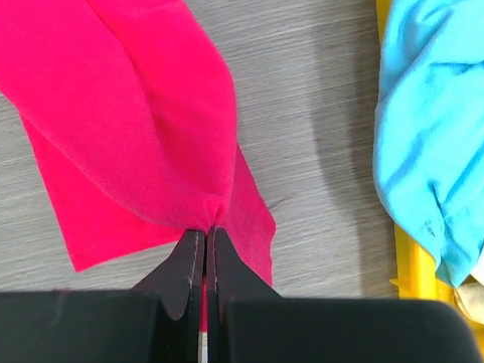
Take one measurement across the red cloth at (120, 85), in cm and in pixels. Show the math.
Actual span ≈ 16.0 cm
Endpoints: (34, 150), (199, 27)
Span in the image = √((199 - 34)² + (150 - 27)²) = 206 px
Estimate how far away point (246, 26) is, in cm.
31.5
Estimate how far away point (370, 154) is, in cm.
31.5
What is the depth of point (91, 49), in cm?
27.6
